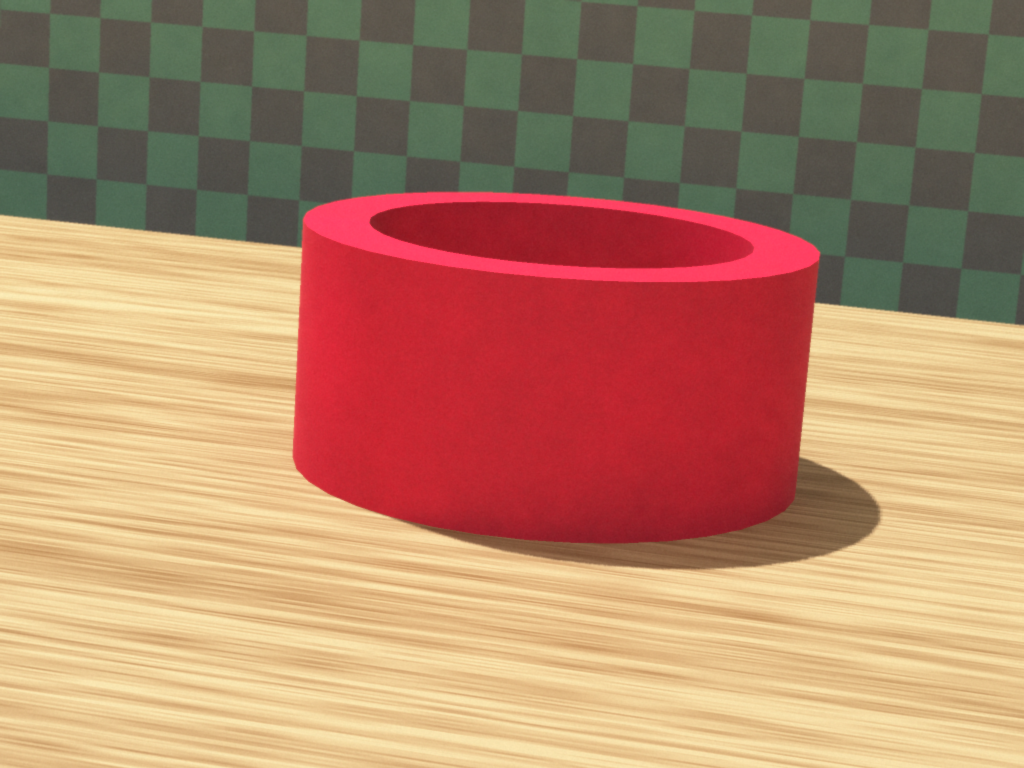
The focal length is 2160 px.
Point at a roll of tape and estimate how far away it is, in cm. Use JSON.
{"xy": [552, 365], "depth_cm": 38.0}
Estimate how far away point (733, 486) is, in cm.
39.9
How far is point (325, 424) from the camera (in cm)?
40.7
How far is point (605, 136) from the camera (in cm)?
75.5
